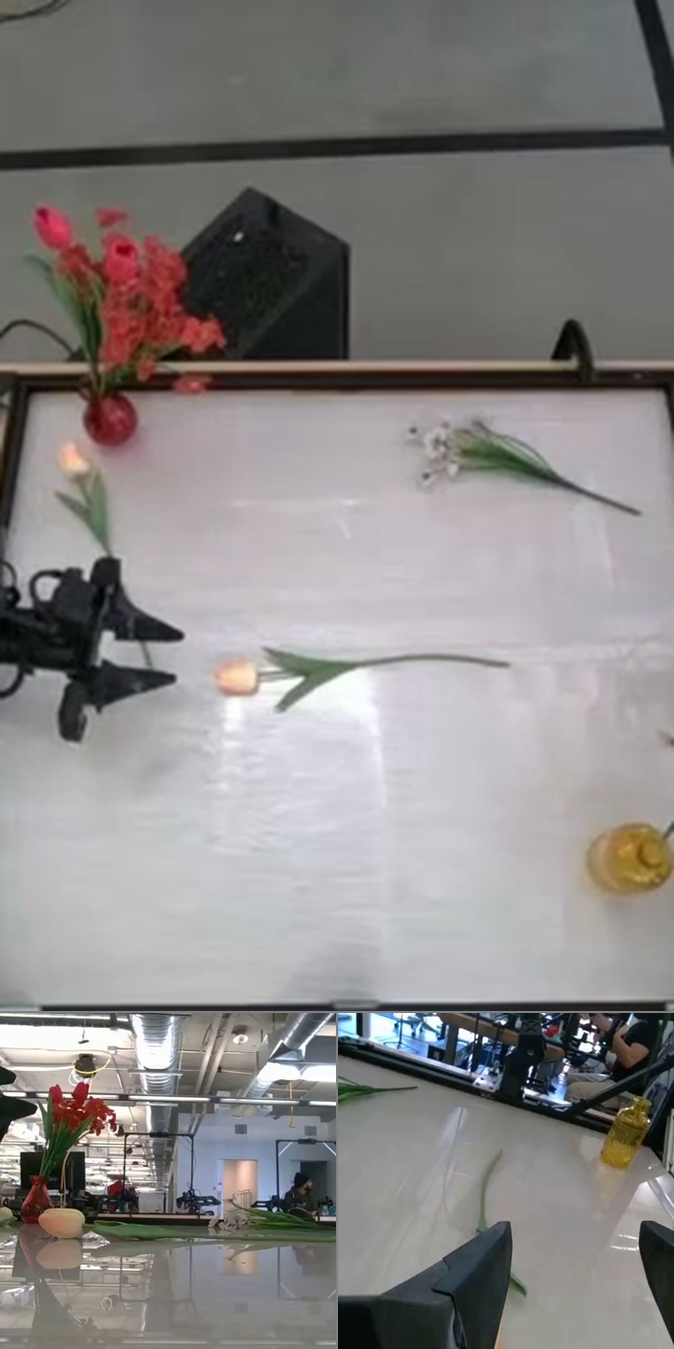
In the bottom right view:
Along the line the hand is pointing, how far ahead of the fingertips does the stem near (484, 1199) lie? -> around 25 centimeters
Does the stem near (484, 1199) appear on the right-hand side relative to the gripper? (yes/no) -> no
